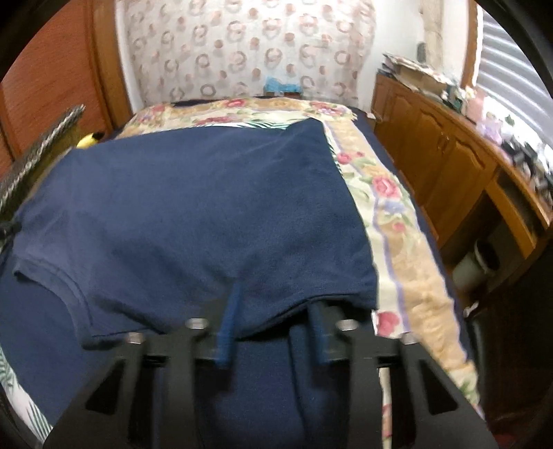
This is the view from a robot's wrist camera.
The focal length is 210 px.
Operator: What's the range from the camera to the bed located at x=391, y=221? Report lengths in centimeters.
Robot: 51.7 cm.
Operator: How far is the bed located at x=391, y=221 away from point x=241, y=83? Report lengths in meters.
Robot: 1.799 m.
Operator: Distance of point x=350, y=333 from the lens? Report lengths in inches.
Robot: 2.7 in.
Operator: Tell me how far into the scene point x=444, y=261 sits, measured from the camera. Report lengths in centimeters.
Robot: 96.3 cm.
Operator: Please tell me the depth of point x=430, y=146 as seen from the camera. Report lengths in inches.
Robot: 36.6 in.
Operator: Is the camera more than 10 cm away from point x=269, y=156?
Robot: Yep.
